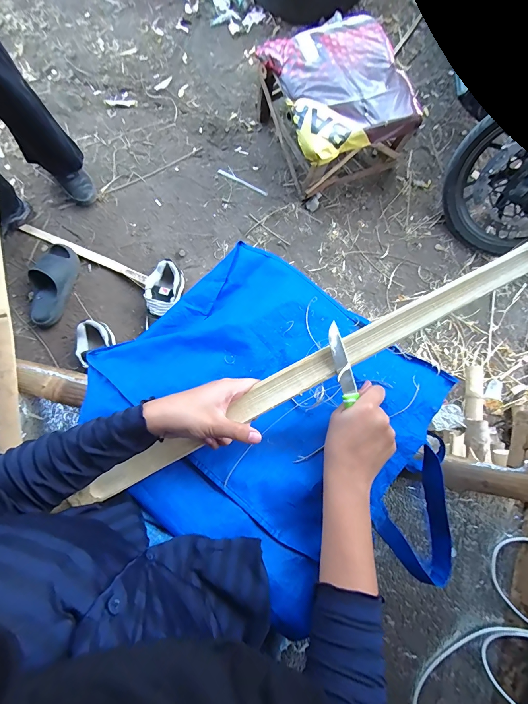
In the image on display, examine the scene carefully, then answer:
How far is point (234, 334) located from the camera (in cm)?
45.4

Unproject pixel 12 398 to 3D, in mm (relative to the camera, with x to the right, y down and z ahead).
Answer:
(-425, 79, 538)

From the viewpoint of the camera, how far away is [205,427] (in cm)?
32.6

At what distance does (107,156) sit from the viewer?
4.023 feet

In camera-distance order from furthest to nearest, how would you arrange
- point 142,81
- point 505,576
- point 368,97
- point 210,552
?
point 142,81
point 368,97
point 505,576
point 210,552

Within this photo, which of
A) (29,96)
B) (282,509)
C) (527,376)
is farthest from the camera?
(527,376)

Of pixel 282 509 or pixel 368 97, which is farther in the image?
pixel 368 97

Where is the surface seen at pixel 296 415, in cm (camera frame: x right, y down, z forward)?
(4.4, 8.8, 43.0)

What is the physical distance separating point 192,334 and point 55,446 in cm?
21.1

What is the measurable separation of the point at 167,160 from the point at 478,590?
61.04 inches

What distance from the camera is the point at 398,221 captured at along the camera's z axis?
4.124 feet

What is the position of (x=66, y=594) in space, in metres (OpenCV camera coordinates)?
(-0.132, 0.163, 0.211)

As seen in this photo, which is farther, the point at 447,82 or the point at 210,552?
the point at 447,82

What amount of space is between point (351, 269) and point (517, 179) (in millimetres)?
572

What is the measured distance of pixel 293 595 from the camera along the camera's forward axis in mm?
339

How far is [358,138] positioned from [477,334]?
0.822 metres

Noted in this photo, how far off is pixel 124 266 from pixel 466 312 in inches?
50.54

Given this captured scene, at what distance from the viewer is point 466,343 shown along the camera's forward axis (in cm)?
117.7

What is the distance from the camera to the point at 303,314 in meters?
0.494

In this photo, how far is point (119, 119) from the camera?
4.183 feet

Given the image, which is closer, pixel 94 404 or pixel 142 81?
pixel 94 404

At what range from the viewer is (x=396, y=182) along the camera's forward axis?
127.3 cm

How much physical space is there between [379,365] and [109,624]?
1.362 ft
